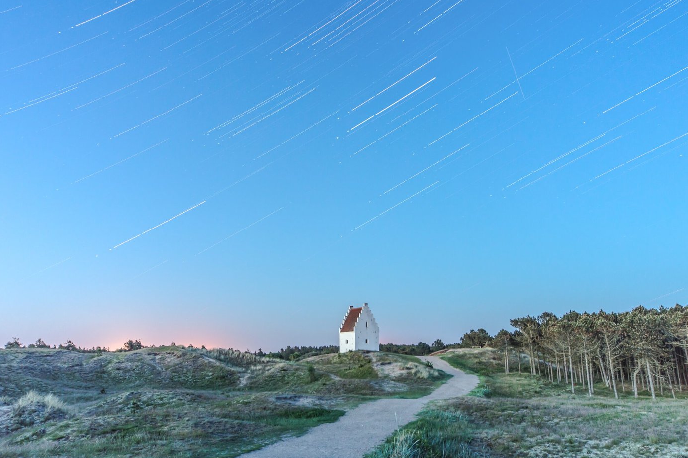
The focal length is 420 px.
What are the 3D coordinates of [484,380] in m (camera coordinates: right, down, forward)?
(18.74, 20.30, 55.79)

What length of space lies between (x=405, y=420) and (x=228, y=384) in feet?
91.2

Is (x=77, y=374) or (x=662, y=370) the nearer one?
(x=77, y=374)

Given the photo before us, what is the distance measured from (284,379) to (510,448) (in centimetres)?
3342

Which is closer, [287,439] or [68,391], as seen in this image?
[287,439]

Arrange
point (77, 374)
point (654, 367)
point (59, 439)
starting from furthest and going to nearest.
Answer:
point (654, 367)
point (77, 374)
point (59, 439)

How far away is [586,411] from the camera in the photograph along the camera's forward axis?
93.6ft

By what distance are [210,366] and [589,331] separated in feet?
159

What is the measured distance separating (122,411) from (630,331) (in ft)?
188

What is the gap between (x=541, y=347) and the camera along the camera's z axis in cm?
6920

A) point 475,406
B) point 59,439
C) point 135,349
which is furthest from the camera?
point 135,349

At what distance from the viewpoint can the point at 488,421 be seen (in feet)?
80.4

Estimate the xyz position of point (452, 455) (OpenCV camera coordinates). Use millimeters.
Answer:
(4147, 8677, 15925)

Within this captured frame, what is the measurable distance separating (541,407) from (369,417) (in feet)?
43.4

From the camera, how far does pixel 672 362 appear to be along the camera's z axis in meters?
59.0

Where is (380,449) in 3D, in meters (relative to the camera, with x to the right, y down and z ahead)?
(1.40, 8.53, 16.06)

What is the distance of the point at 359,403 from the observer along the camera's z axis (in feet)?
104

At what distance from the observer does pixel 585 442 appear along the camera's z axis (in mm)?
19196

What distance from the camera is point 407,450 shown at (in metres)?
14.9

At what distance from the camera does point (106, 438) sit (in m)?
17.7

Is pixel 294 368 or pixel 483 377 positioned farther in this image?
pixel 483 377

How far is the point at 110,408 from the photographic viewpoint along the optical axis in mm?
27077

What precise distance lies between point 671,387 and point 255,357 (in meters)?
54.0
